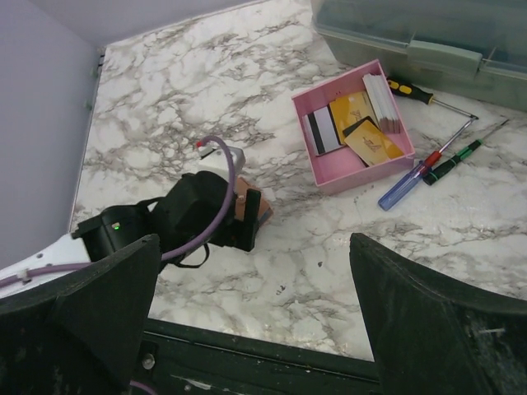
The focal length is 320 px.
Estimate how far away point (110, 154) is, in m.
0.82
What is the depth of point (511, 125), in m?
0.48
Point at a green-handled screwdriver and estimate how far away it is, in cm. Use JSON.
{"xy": [443, 169], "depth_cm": 49.2}
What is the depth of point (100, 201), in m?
0.80
